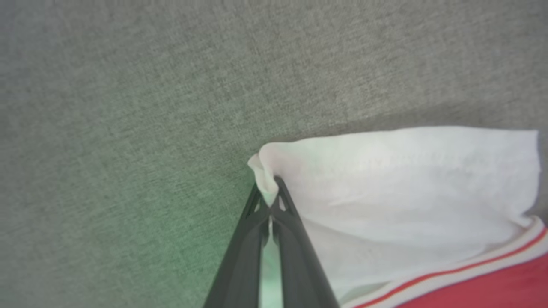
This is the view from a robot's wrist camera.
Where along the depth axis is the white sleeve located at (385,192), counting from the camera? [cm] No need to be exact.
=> ~10 cm
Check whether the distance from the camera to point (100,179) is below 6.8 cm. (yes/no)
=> No
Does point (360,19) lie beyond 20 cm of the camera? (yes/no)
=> No
